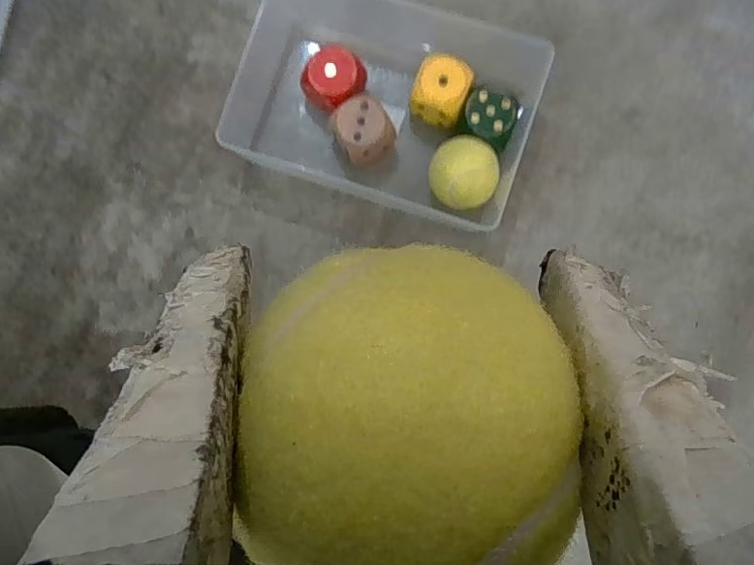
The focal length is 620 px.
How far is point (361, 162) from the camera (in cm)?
59.9
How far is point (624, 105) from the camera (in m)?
0.607
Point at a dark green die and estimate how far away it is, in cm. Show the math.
Pixel: (490, 117)
Endpoints: (465, 105), (514, 129)
Apparent size = √((514 − 465)² + (129 − 105)²) = 55 px
Actual size ≈ 4.9 cm
Distance = focal length × actual size / apparent size = 620 × 4.9 / 55 = 55.2 cm
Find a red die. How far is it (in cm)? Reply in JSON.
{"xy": [333, 76], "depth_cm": 57.4}
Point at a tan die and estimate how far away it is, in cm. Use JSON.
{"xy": [363, 128], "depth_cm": 57.0}
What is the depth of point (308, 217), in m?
0.619
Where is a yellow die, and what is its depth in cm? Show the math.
Pixel: (441, 89)
Endpoints: (428, 125), (453, 56)
Apparent size = √((453 − 428)² + (125 − 56)²) = 73 px
Actual size ≈ 6.6 cm
Distance = focal length × actual size / apparent size = 620 × 6.6 / 73 = 56.1 cm
